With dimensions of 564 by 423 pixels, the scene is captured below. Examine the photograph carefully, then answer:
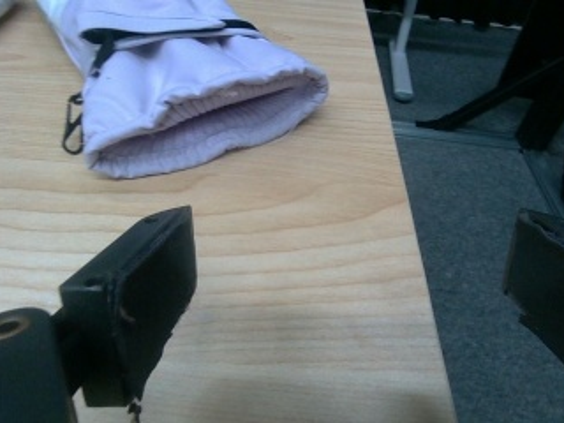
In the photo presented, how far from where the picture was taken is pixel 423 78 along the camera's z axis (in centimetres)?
153.1

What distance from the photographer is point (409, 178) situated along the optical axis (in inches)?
43.30

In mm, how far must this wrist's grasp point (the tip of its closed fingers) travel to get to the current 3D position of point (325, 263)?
36

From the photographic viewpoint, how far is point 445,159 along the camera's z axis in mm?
1170

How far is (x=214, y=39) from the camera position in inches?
7.92

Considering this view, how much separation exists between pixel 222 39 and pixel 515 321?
2.892 ft

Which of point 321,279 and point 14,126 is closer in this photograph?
point 321,279

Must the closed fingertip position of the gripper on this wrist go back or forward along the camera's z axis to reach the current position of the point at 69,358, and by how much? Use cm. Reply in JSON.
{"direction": "back", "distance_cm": 4.9}

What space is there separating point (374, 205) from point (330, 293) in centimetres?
5.1

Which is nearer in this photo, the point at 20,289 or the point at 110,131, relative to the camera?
the point at 20,289

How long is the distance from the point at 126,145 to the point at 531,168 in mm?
1325

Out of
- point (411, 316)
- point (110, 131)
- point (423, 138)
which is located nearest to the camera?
point (411, 316)

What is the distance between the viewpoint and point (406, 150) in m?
1.194

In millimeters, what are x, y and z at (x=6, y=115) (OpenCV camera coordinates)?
(-139, -49, 205)

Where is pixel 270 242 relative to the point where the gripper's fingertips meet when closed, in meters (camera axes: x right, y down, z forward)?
(-0.022, 0.006, 0.040)

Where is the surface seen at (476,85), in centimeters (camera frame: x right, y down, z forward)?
(80.6, -52.2, 152.0)

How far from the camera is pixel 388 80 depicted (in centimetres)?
148.3

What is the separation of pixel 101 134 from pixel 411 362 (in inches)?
5.63

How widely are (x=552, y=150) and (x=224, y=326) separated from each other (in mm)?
1474

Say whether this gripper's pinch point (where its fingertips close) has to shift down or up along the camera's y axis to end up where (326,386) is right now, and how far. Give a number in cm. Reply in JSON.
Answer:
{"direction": "down", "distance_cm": 4.6}

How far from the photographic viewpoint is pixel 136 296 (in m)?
0.070

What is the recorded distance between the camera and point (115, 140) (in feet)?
0.516

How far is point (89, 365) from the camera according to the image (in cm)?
6.7

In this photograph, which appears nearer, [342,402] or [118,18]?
[342,402]

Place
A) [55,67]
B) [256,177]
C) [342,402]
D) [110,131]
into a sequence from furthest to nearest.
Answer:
[55,67] > [256,177] > [110,131] > [342,402]

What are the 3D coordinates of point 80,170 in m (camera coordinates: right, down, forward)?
(-0.090, -0.019, 0.178)

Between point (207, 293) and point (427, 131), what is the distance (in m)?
1.284
